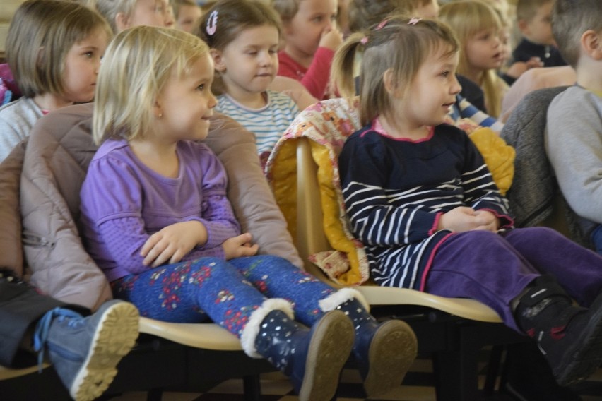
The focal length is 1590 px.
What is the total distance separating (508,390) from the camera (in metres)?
4.42

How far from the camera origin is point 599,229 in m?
4.12

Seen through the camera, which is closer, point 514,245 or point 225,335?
point 225,335

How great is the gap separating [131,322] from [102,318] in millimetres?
69

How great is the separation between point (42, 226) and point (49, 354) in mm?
520

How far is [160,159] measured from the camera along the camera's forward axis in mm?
3595

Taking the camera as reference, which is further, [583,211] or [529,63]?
[529,63]

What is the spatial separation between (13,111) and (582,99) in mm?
1514

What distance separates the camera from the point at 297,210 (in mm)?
3994

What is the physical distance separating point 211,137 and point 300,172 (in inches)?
9.4

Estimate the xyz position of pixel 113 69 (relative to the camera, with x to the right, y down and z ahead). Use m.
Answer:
(-0.41, -0.29, 3.52)

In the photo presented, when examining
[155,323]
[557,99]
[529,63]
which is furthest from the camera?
[529,63]

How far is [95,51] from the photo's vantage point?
406cm

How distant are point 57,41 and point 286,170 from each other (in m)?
0.66

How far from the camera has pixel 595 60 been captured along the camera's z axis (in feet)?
14.6

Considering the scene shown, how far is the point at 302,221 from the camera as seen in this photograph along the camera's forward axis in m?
3.93

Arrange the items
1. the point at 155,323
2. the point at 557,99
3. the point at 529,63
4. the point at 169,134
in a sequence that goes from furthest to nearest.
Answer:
the point at 529,63
the point at 557,99
the point at 169,134
the point at 155,323

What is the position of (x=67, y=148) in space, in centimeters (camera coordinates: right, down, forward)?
(-52, -12, 353)

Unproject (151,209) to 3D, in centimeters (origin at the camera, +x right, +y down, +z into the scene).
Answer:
(-32, 2, 344)

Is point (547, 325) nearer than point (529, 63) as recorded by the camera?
Yes

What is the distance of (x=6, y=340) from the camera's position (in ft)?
9.07

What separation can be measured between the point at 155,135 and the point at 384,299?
0.64 meters

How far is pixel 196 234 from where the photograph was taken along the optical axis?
11.3 ft
